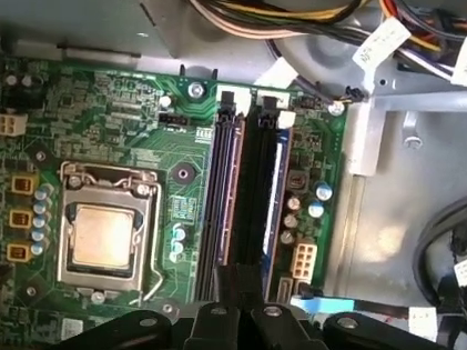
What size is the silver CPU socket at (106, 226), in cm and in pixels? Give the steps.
True size ≈ 6.6 cm
Edges: (101, 289), (112, 167)
Apparent size = √((112 − 101)² + (289 − 167)²) = 122 px
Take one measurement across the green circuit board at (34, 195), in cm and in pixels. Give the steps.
True size ≈ 15.6 cm
Edges: (21, 345), (47, 62)
Apparent size = √((47 − 21)² + (345 − 62)²) = 284 px
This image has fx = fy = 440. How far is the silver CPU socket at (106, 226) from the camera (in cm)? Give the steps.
Depth = focal length × true size / apparent size = 440 × 6.6 / 122 = 23.8 cm
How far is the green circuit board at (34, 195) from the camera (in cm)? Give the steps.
Depth = focal length × true size / apparent size = 440 × 15.6 / 284 = 24.2 cm
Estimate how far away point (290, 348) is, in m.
0.10
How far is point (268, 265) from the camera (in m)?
0.22
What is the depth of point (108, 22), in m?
0.14
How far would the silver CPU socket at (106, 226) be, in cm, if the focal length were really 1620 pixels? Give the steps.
Depth = focal length × true size / apparent size = 1620 × 6.6 / 122 = 87.6 cm
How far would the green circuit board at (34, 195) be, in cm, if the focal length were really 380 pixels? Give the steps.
Depth = focal length × true size / apparent size = 380 × 15.6 / 284 = 20.9 cm
